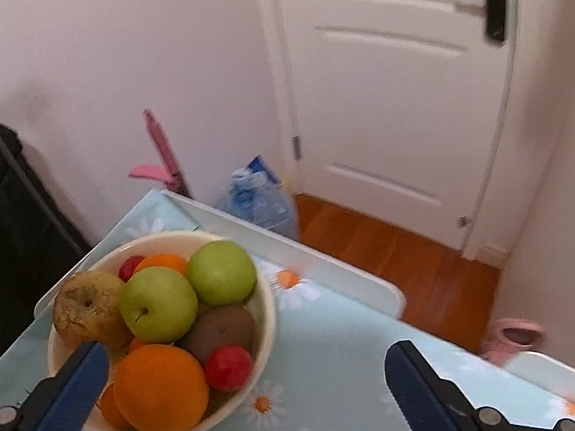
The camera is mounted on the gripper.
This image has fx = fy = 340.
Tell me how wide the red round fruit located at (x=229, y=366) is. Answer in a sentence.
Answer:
The red round fruit located at (x=229, y=366) measures 2.9 cm across.
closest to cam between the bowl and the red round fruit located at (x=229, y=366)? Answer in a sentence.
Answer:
Between the bowl and the red round fruit located at (x=229, y=366), the lens is nearest to the red round fruit.
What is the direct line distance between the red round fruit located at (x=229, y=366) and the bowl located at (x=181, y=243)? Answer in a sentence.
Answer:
From the red round fruit located at (x=229, y=366) to the bowl located at (x=181, y=243) it is 15.1 cm.
